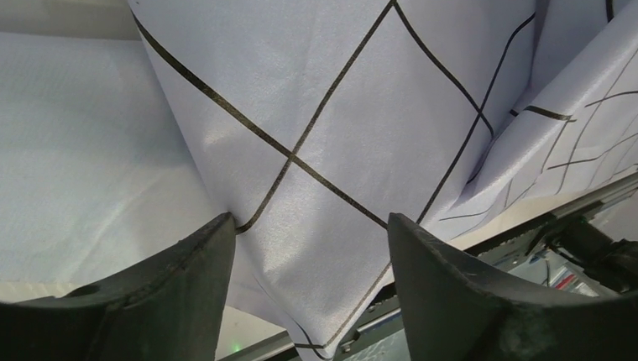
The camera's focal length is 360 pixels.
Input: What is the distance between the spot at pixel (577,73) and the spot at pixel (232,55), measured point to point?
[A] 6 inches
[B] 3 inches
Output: A
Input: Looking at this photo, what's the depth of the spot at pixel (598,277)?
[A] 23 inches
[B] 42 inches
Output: A
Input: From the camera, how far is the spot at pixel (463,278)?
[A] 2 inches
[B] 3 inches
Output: B
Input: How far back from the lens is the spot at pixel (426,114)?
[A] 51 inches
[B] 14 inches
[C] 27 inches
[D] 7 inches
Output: D
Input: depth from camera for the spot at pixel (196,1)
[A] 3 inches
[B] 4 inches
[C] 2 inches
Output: B
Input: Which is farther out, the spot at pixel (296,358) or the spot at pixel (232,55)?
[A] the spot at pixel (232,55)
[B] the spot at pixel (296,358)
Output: B
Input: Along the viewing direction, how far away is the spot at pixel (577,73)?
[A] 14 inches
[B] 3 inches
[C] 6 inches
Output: C
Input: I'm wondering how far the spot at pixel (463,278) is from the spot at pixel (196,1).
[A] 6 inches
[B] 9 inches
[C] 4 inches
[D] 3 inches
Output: C
